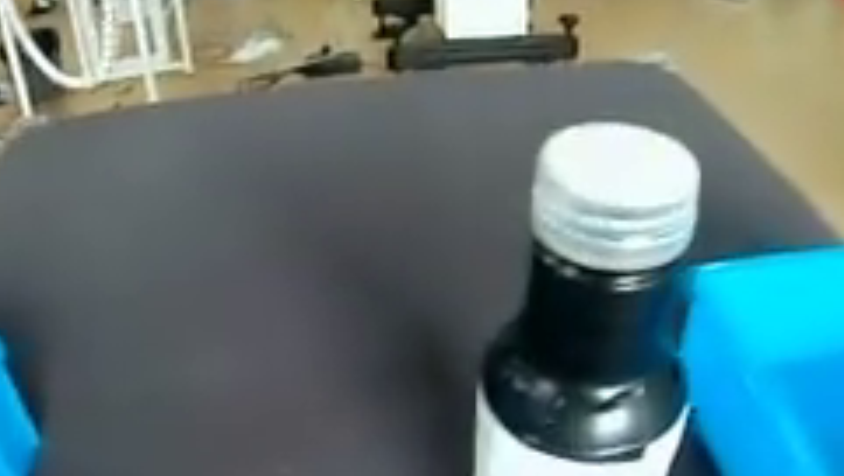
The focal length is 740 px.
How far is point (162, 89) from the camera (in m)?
2.65
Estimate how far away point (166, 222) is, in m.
0.51
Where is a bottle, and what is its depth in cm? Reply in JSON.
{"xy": [583, 397], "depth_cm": 19.1}
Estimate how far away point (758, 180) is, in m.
0.55
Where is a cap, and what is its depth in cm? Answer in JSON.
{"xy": [621, 187], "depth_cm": 16.5}
